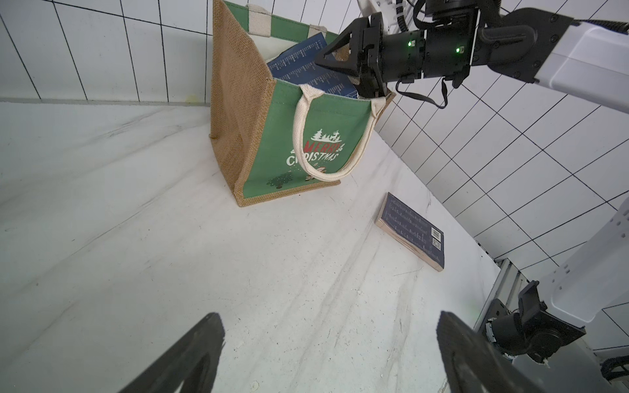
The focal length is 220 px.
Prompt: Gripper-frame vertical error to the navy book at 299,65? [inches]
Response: Up: 4.2 inches

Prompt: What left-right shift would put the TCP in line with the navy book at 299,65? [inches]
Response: Left: 1.7 inches

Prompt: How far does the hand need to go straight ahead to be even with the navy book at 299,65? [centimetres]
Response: 37.7 centimetres

